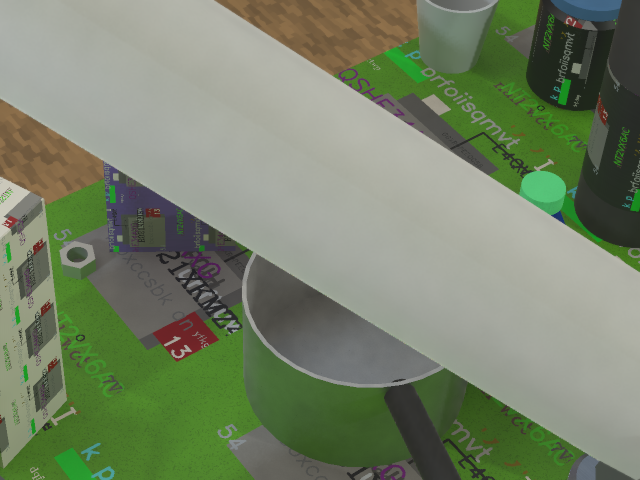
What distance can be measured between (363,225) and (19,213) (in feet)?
1.60

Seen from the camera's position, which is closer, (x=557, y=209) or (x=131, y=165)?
(x=131, y=165)

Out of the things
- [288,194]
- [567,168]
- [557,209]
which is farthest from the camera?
[567,168]

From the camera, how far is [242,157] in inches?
20.22

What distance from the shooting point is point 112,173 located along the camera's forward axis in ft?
3.83

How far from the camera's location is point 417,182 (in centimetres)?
52.7

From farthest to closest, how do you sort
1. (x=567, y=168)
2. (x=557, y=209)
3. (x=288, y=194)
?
(x=567, y=168), (x=557, y=209), (x=288, y=194)

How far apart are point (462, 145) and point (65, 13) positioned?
861mm

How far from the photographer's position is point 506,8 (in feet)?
4.81

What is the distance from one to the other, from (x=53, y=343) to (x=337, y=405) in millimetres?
200

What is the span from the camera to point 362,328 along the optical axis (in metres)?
1.19

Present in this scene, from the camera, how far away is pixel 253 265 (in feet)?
3.63

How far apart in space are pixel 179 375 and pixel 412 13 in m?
1.81

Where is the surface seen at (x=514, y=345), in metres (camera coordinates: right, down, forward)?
(0.067, 0.036, 0.538)

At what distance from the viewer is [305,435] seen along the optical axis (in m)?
1.09

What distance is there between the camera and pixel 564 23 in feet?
4.28

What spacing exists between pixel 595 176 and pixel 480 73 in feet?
0.68

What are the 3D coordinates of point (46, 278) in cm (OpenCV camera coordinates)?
(-18.0, 2.5, 102.4)

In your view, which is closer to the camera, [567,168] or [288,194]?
[288,194]

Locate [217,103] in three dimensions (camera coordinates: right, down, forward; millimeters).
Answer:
(-33, -45, 509)

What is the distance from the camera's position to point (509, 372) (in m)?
0.55

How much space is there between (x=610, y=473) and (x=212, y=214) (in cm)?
18.0

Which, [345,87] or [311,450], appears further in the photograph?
[311,450]
